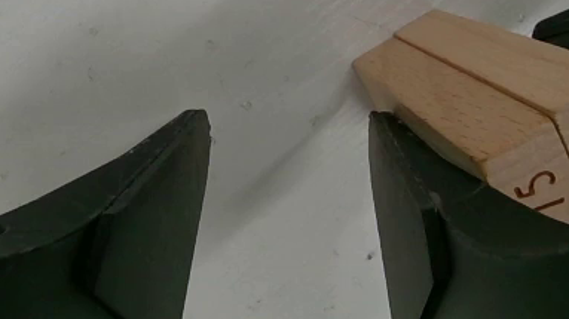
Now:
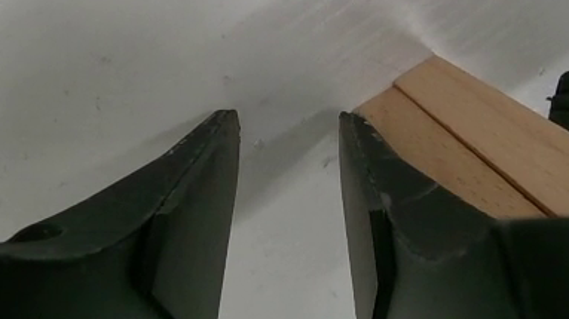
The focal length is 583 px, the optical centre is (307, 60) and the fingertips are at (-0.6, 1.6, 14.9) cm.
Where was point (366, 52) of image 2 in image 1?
[344, 9]
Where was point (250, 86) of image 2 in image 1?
[233, 48]
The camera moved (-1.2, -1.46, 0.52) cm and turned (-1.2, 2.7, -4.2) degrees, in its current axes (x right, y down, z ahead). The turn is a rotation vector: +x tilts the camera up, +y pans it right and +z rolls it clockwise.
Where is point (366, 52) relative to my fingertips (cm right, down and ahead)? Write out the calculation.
In image 1: (344, 9)
Lens distortion: small
Corrected for the turn = (344, 9) rotated by (1.2, -2.7, 4.2) degrees = (321, -1)
Disparity in y = -1 - 52 = -53 px
Pixels from centre = -1 - 60 = -61 px
Depth = (focal length * move down - pixels from centre * move ahead) / disparity = (583 * (-1.46) - (-61) * 0.52) / (-53) = (-851.18 - (-31.72)) / (-53) = -819.46 / (-53) = 15.5 cm
Right of the camera = (x - centre x) * depth / focal length = (366 - 307) * 15.5 / 583 = 1.6 cm
Down from the camera = (y - centre y) * depth / focal length = (52 - 60) * 15.5 / 583 = -0.2 cm
From the fingertips = (right, down, depth) - fingertips = (1.6, -0.2, 15.5) - (-0.6, 1.6, 14.9) = (2.2, -1.8, 0.6) cm
Would closing now pinch that exact spot? no
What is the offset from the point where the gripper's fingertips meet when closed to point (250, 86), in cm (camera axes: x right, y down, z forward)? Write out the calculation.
In image 1: (233, 48)
Lens distortion: small
Corrected for the turn = (233, 48) rotated by (1.2, -2.7, 4.2) degrees = (206, 29)
Disparity in y = 29 - 86 = -57 px
Pixels from centre = 29 - 60 = -31 px
Depth = (focal length * move down - pixels from centre * move ahead) / disparity = (583 * (-1.46) - (-31) * 0.52) / (-57) = (-851.18 - (-16.12)) / (-57) = -835.06 / (-57) = 14.7 cm
Right of the camera = (x - centre x) * depth / focal length = (250 - 307) * 14.7 / 583 = -1.4 cm
Down from the camera = (y - centre y) * depth / focal length = (86 - 60) * 14.7 / 583 = 0.7 cm
From the fingertips = (right, down, depth) - fingertips = (-1.4, 0.7, 14.7) - (-0.6, 1.6, 14.9) = (-0.8, -0.9, -0.2) cm
Would closing now pinch that exact spot? maybe
